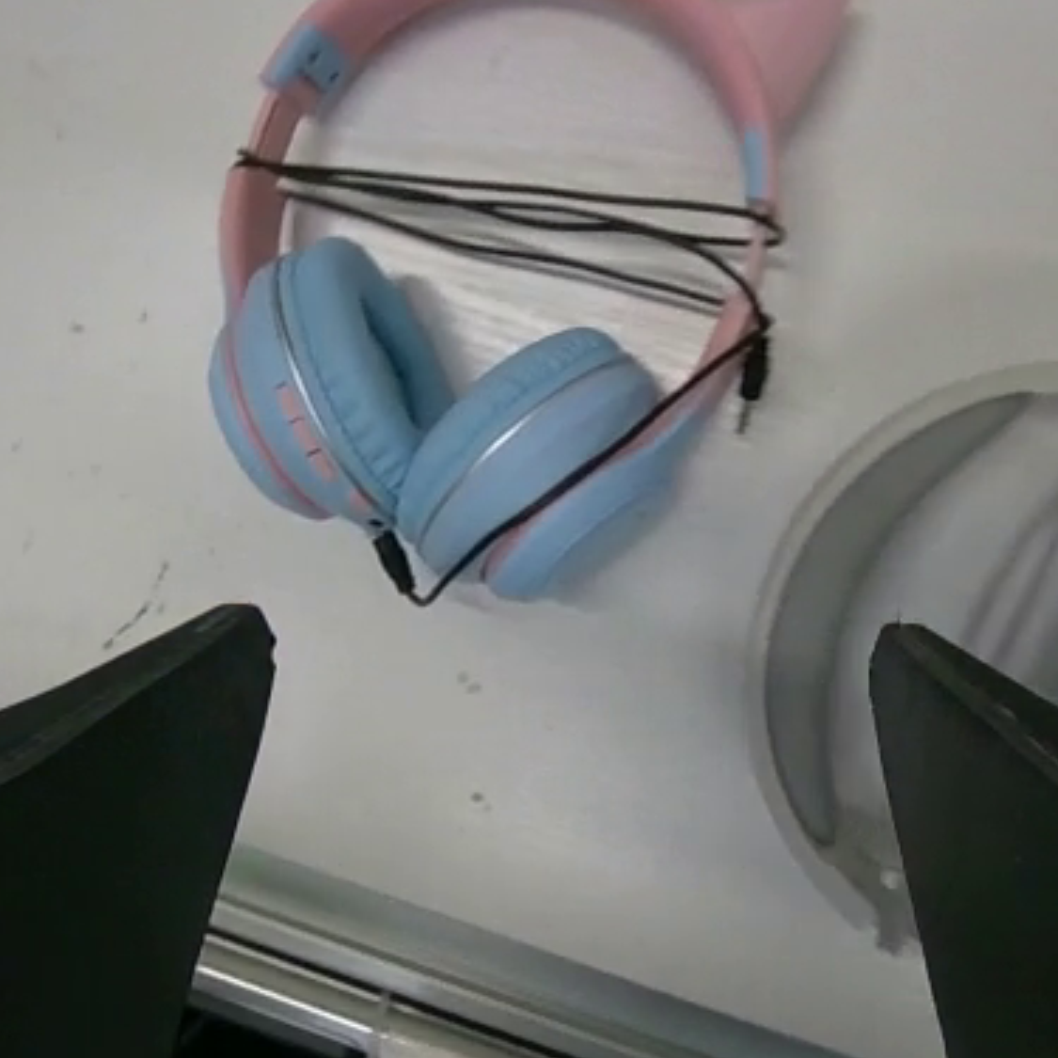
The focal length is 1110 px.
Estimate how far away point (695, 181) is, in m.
0.370
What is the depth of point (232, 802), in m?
0.138
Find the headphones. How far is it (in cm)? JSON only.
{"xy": [517, 478], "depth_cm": 30.5}
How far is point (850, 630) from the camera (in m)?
0.370
